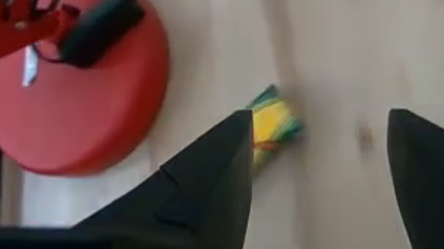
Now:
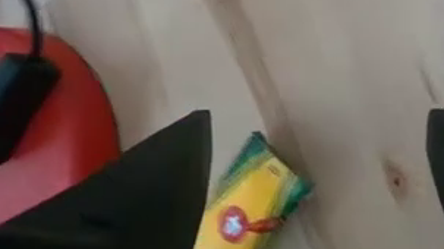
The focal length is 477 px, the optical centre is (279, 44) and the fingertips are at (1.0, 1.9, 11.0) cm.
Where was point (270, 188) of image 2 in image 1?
[274, 121]
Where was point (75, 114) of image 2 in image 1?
[143, 50]
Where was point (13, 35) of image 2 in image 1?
out of view
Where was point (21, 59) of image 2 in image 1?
out of view
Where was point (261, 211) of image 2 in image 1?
[266, 134]
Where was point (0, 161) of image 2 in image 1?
[85, 67]
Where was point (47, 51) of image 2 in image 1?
out of view
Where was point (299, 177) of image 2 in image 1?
[295, 119]
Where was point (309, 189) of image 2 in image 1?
[300, 129]
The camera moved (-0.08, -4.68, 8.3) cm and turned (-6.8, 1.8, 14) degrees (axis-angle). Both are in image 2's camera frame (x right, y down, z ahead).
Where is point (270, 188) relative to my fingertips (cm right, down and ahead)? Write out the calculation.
Match in image 1: (274, 121)
Lens distortion: small
Without the rotation = (274, 121) rotated by (6.8, -1.8, -14) degrees = (271, 65)
Disparity in y = 65 - 188 = -123 px
Pixels from centre = 65 - 44 = 21 px
Depth = (focal length × move down - pixels from centre × move ahead) / disparity = (477 × (-4.68) - 21 × 8.3) / (-123) = (-2232.36 - 174.3) / (-123) = -2406.66 / (-123) = 19.6 cm
Right of the camera = (x - centre x) × depth / focal length = (270 - 279) × 19.6 / 477 = -0.4 cm
Down from the camera = (y - centre y) × depth / focal length = (188 - 44) × 19.6 / 477 = 5.9 cm
From the fingertips = (right, down, depth) - fingertips = (-0.4, 5.9, 19.6) - (1.0, 1.9, 11.0) = (-1.4, 4.0, 8.6) cm
Between the fingers? no
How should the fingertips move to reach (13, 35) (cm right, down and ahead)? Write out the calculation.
Match in image 1: out of view, so can't triangulate
Estimated depth ≈ 24.8 cm
Right of the camera ≈ -14.0 cm
Down from the camera ≈ -0.4 cm
From the fingertips = (right, down, depth) - fingertips = (-14.0, -0.4, 24.8) - (1.0, 1.9, 11.0) = (-15.0, -2.3, 13.8) cm
Between the fingers? no
